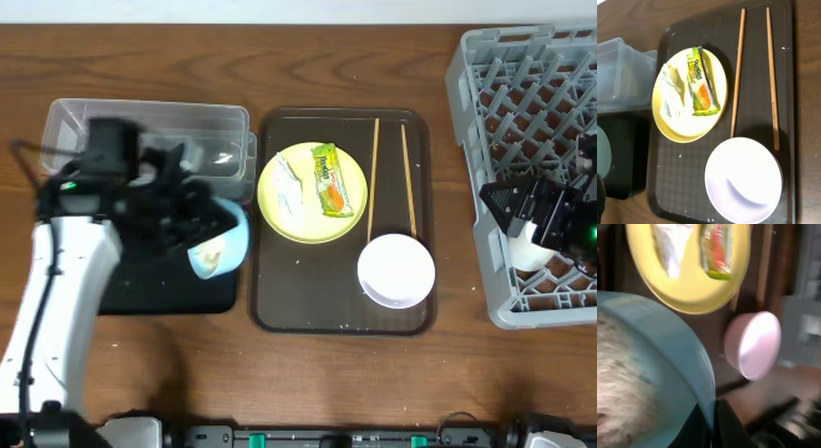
In the comparison between point <623, 55> and point <603, 94>, the closer to the camera is point <623, 55>.
Between point <651, 130> and point <787, 215>, the more distant from the lens is point <651, 130>.
The scene depth at point <694, 1> is 0.498 m.
Weighing point <817, 149> against point <598, 65> for camera distance, the nearer is point <817, 149>.
